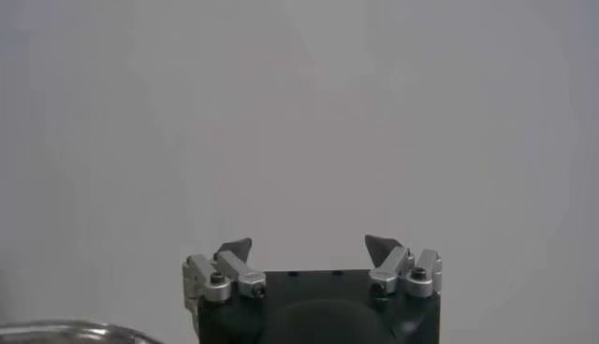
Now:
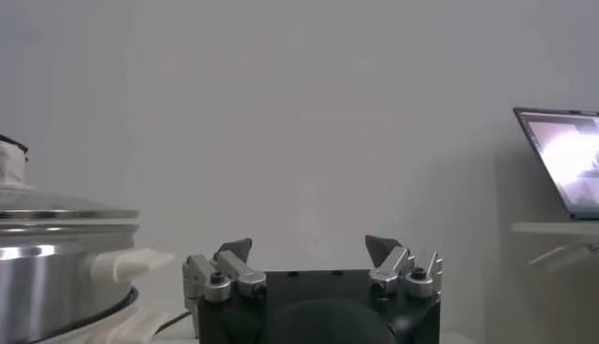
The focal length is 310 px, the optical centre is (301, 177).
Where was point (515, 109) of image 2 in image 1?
out of view
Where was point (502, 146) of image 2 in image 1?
out of view
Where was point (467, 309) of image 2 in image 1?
out of view
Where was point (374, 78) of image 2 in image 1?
[560, 152]
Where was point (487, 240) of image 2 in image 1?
out of view
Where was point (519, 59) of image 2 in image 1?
out of view
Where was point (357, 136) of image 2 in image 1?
[519, 240]
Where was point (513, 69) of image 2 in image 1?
out of view
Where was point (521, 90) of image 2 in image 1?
out of view
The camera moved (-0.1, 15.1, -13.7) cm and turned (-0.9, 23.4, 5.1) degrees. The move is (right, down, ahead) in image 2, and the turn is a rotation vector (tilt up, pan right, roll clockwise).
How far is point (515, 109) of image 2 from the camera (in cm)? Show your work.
Same point in image 1: out of view, so can't triangulate
Estimated depth ≈ 62.9 cm
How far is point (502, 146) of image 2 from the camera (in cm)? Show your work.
Same point in image 1: out of view, so can't triangulate
Estimated depth ≈ 68.6 cm
